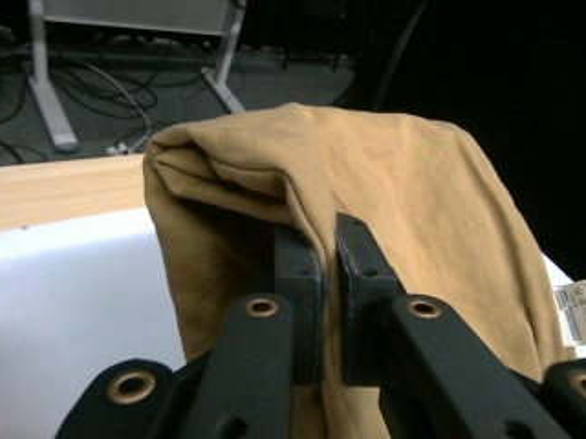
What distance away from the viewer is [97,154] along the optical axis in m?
1.33

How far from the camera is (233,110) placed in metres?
1.77

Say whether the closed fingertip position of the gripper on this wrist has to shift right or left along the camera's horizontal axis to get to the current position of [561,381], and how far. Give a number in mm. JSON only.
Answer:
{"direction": "right", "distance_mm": 31}

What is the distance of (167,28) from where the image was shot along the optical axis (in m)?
1.58

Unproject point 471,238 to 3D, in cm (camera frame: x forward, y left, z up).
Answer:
(17.4, -7.7, -0.8)

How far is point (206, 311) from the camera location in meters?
0.13

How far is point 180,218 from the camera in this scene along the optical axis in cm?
12.5

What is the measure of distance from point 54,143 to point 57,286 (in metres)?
1.18

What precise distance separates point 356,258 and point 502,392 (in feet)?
0.13

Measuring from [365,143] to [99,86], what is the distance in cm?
169.9

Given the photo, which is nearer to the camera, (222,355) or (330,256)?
(222,355)

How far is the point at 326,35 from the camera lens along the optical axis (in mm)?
2496

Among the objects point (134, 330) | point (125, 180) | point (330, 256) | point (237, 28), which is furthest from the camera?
point (237, 28)

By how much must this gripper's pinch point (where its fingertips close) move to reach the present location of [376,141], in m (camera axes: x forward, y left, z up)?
(0.061, -0.030, 0.042)

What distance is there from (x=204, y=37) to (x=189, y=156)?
2.20 meters

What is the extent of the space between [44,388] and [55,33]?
188.8 centimetres

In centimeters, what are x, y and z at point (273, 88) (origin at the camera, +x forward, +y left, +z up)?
(209.5, 10.3, 69.1)

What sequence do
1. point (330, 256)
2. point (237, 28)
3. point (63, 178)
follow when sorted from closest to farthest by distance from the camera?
point (330, 256)
point (63, 178)
point (237, 28)

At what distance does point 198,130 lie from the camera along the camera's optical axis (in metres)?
0.11

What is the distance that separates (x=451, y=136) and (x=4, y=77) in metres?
1.75

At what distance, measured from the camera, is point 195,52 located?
6.660 feet

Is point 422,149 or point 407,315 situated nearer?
point 407,315

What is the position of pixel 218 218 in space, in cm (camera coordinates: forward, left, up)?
(13.1, 2.5, 0.0)

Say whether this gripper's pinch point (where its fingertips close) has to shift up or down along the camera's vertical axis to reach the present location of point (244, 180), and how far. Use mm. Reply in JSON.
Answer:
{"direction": "up", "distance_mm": 17}

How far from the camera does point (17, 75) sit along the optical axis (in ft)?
4.78

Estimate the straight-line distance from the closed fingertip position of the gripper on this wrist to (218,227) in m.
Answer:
0.04

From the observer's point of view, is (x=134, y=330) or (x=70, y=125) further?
(x=70, y=125)
